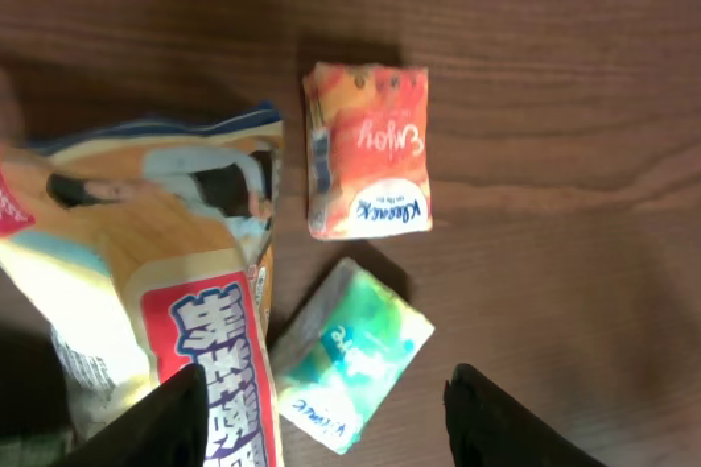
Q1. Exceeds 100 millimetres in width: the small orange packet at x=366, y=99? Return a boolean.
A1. False

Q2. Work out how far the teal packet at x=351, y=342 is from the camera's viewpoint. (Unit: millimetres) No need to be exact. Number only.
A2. 181

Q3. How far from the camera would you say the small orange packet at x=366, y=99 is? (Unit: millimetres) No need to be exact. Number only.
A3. 171

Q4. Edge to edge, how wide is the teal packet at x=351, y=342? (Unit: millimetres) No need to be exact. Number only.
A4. 69

